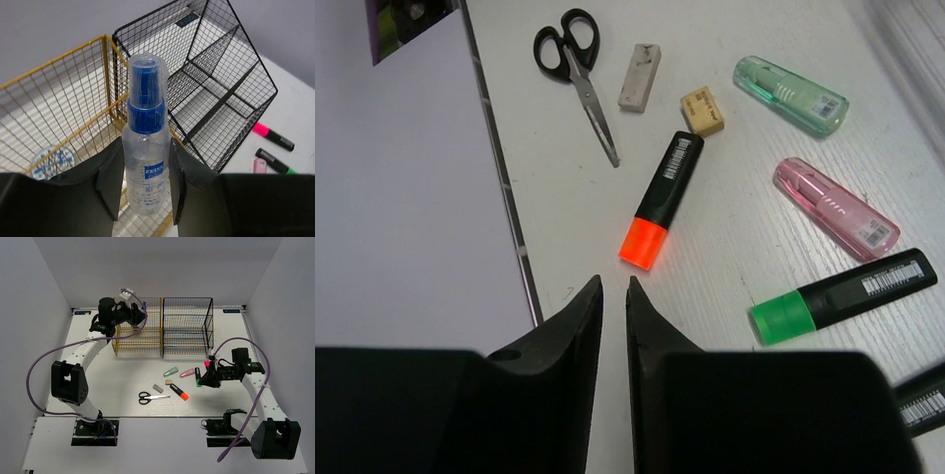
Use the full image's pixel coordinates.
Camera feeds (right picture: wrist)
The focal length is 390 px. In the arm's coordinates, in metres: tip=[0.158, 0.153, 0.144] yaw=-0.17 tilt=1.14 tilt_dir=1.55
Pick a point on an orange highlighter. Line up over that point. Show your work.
Orange highlighter: pixel (662, 197)
Going straight down, the gripper lands at: (681, 306)
Offset right in the image ~ -0.008 m
Offset up in the image ~ 0.077 m
Image right, in the arm's axes = (cos(yaw), sin(yaw)) = (cos(-0.17), sin(-0.17)) = (0.986, -0.169)
Image up, in the arm's axes = (-sin(yaw), cos(yaw)) = (0.169, 0.986)
Move = offset right * image right + offset up * image up = -0.008 * (0.986, -0.169) + 0.077 * (0.169, 0.986) = (0.005, 0.077) m
Target = tip + move = (0.158, 0.153) + (0.005, 0.077) = (0.163, 0.230) m
Length of the move = sqrt(0.005**2 + 0.077**2) = 0.077 m
Lined up before moving (within 0.02 m)? 0.077 >= 0.02, so no
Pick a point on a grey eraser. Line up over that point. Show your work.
Grey eraser: pixel (639, 76)
Going straight down, the gripper lands at: (681, 306)
Offset right in the image ~ -0.026 m
Offset up in the image ~ 0.181 m
Image right, in the arm's axes = (cos(yaw), sin(yaw)) = (cos(-0.17), sin(-0.17)) = (0.986, -0.169)
Image up, in the arm's axes = (-sin(yaw), cos(yaw)) = (0.169, 0.986)
Move = offset right * image right + offset up * image up = -0.026 * (0.986, -0.169) + 0.181 * (0.169, 0.986) = (0.005, 0.183) m
Target = tip + move = (0.158, 0.153) + (0.005, 0.183) = (0.163, 0.336) m
Length of the move = sqrt(0.005**2 + 0.183**2) = 0.183 m
Lined up before moving (within 0.02 m)? 0.183 >= 0.02, so no
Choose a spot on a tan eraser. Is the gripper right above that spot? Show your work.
Tan eraser: pixel (703, 111)
Going straight down, the gripper lands at: (681, 306)
Offset right in the image ~ 0.024 m
Offset up in the image ~ 0.140 m
Image right, in the arm's axes = (cos(yaw), sin(yaw)) = (cos(-0.17), sin(-0.17)) = (0.986, -0.169)
Image up, in the arm's axes = (-sin(yaw), cos(yaw)) = (0.169, 0.986)
Move = offset right * image right + offset up * image up = 0.024 * (0.986, -0.169) + 0.140 * (0.169, 0.986) = (0.047, 0.134) m
Target = tip + move = (0.158, 0.153) + (0.047, 0.134) = (0.205, 0.287) m
Length of the move = sqrt(0.047**2 + 0.134**2) = 0.142 m
Lined up (within 0.02 m)? 0.142 >= 0.02, so no
